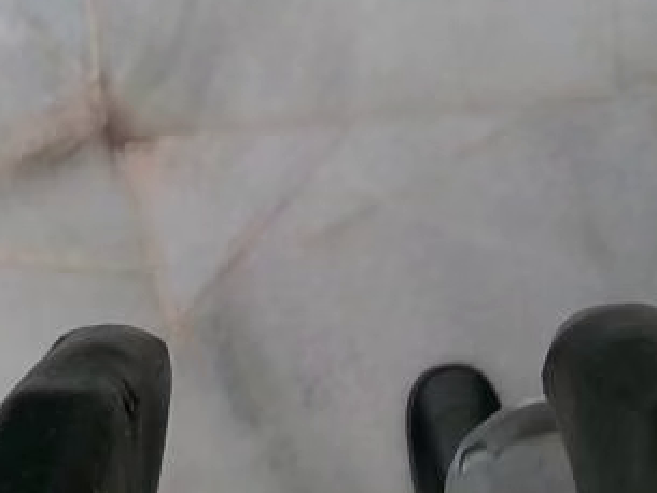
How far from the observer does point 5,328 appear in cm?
62.1

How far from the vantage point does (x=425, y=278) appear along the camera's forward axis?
62.1cm

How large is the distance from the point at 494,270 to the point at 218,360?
207mm

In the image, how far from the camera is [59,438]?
2.67 inches

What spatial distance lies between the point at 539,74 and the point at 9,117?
1.241ft

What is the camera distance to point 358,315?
62.1 cm

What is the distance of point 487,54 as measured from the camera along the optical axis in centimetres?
62.6

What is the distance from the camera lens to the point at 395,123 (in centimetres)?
62.5

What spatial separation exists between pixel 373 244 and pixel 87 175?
8.30 inches

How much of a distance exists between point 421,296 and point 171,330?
0.180m

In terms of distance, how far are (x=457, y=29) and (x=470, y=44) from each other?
0.046 feet

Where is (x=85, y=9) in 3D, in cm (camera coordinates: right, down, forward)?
(-17.4, -16.8, 62.9)

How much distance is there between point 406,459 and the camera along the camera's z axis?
0.617 m

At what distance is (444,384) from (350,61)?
0.237m

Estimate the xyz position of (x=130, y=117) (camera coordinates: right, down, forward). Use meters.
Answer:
(-0.142, -0.091, 0.626)

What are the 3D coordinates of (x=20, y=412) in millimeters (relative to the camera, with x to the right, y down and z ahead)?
(-26, 14, 71)

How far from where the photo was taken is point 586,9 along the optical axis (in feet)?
2.056

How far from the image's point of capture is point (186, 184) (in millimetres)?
625
